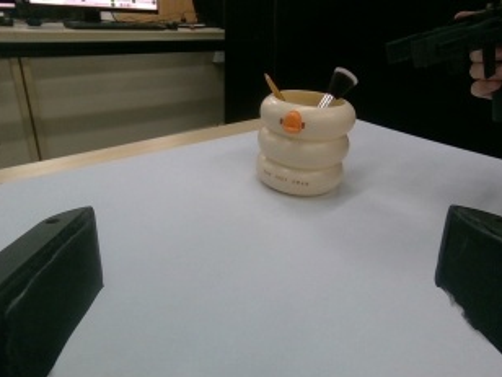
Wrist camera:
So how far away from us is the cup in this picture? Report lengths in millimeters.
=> 353 millimeters
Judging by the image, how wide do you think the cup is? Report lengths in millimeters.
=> 98 millimeters
